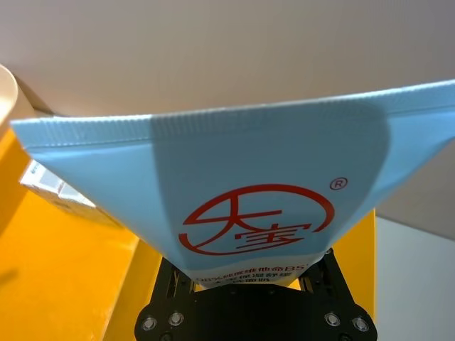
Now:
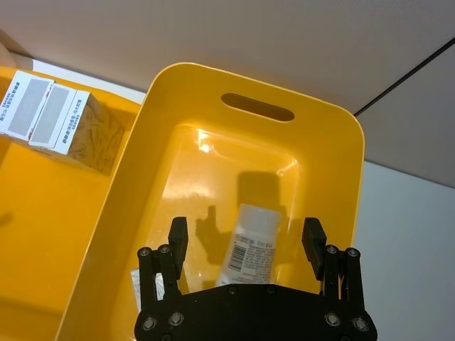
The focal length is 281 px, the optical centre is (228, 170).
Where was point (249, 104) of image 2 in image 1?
hidden
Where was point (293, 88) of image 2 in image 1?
hidden
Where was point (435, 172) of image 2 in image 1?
[436, 223]
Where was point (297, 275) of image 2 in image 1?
hidden
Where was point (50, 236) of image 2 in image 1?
[57, 294]
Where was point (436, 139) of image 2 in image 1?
[438, 193]
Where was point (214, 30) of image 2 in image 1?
[242, 96]
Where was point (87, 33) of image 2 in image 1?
[117, 94]
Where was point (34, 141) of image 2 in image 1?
[64, 193]
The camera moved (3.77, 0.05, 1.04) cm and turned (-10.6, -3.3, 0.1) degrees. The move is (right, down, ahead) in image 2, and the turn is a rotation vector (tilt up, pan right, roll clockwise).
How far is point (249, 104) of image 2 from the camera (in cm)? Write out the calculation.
Same point in image 1: hidden, so can't triangulate
Depth by eye ~ 31.5 cm
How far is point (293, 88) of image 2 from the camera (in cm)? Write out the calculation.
Same point in image 1: hidden, so can't triangulate
Depth by eye ~ 26.9 cm
